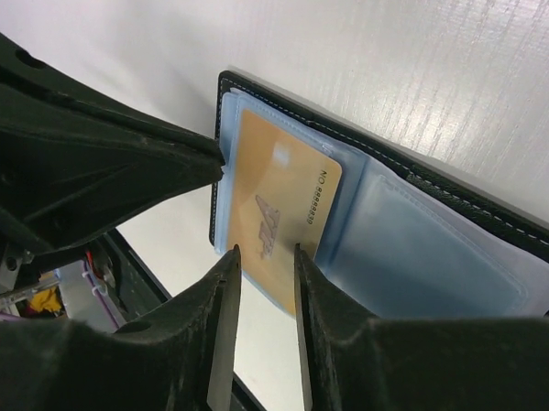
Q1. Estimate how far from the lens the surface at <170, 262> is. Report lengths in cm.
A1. 29

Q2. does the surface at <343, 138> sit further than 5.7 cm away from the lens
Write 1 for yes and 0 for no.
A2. 1

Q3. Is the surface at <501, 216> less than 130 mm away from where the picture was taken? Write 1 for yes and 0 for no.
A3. 1

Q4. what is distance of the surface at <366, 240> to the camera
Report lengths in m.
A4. 0.13

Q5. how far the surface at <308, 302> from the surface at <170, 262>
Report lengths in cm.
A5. 22

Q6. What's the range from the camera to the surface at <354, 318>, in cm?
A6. 8

